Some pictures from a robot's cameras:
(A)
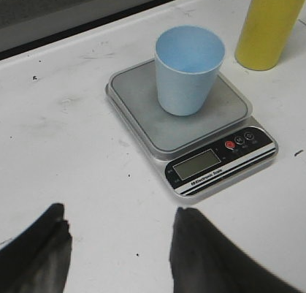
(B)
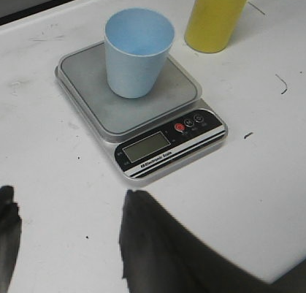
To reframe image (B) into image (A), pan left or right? Left
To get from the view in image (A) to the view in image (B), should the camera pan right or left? Right
